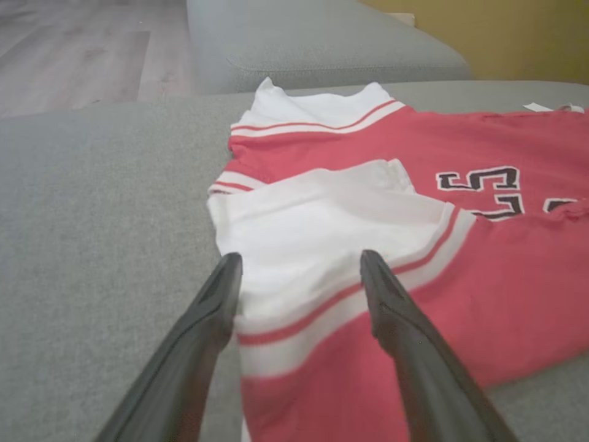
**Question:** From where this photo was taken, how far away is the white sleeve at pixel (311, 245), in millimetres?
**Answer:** Approx. 152 mm

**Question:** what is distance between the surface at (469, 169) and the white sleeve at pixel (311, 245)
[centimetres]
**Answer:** Approx. 14.8 cm

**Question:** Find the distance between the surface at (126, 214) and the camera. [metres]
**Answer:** Approx. 0.181 m

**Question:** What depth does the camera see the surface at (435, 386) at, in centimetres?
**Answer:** Approx. 5.9 cm

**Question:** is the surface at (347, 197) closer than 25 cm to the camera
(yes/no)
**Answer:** Yes

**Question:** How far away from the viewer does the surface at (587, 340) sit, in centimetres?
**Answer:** Approx. 13.4 cm

